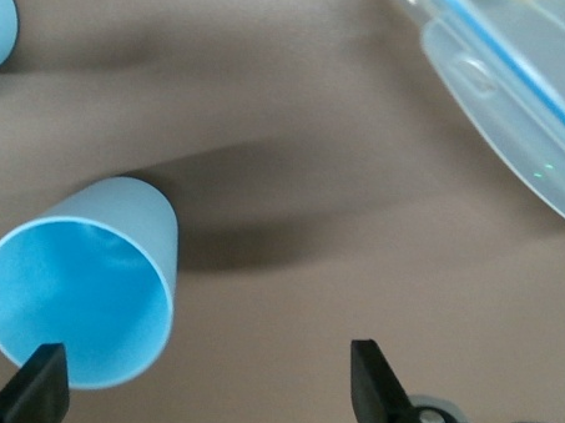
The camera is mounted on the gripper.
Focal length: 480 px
finger-to-cup seen at x=80, y=278 gap (centimeters): 11.8
